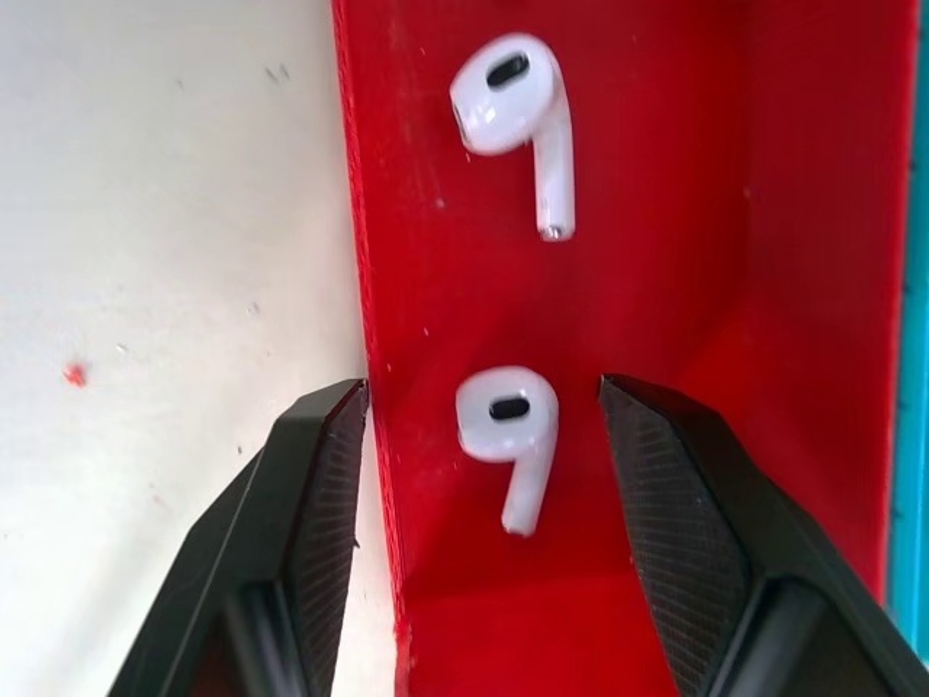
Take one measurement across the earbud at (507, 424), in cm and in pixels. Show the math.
True size: about 3.3 cm
Edges: (507, 366), (507, 532)
Size in pixels = 532 - 366 = 166 px
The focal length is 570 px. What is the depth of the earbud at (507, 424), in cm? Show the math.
Depth = focal length * true size / size in pixels = 570 * 3.3 / 166 = 11.3 cm
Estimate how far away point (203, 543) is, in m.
0.064
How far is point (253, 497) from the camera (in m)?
0.066
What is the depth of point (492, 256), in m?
0.111
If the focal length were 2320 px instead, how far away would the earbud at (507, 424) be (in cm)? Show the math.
Depth = focal length * true size / size in pixels = 2320 * 3.3 / 166 = 46.1 cm
